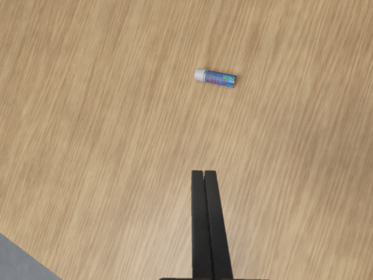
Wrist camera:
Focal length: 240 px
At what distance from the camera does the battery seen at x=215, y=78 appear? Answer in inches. About 10.9 in.
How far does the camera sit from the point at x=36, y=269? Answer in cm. About 113.4 cm.
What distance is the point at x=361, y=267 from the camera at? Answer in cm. About 21.4 cm.
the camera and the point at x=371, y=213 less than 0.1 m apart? No.
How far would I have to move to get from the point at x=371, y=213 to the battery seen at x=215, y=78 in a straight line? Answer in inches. About 8.0 in.
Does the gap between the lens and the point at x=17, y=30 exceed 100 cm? No.
